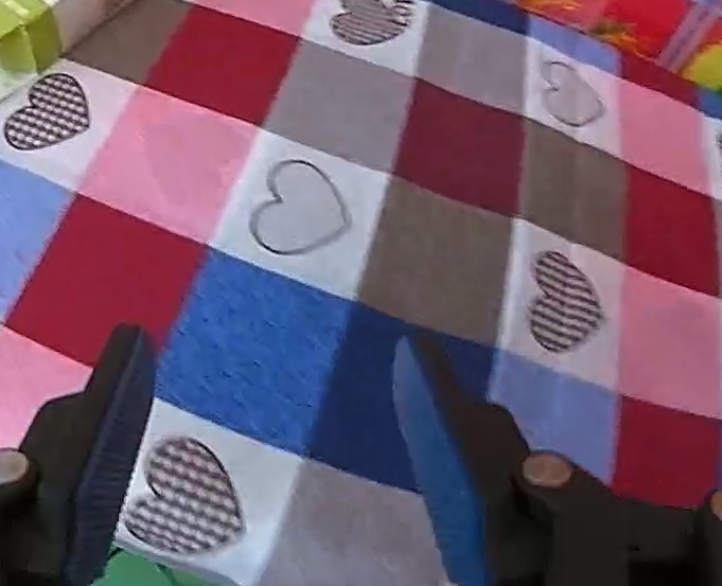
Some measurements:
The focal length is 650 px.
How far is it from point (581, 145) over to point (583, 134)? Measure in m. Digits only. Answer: 0.011
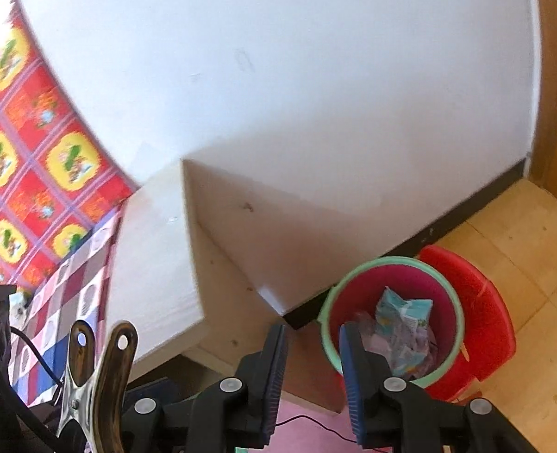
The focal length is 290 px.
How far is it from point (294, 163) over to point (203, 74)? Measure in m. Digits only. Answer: 0.287
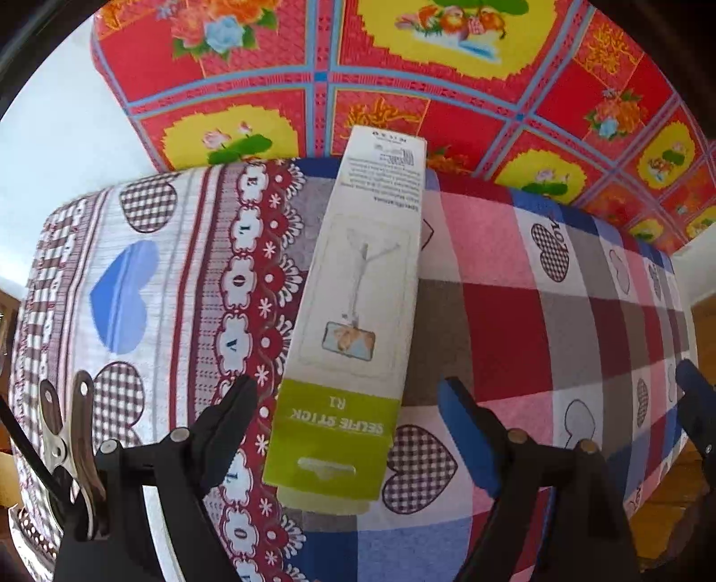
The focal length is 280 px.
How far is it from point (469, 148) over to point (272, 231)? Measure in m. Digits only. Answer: 0.168
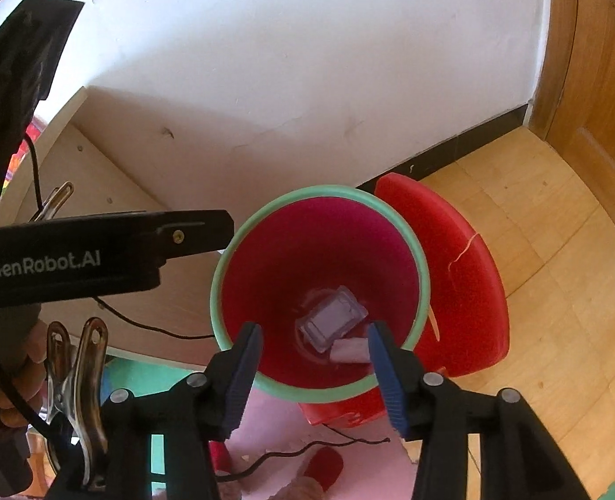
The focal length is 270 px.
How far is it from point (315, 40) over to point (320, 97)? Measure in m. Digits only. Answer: 0.136
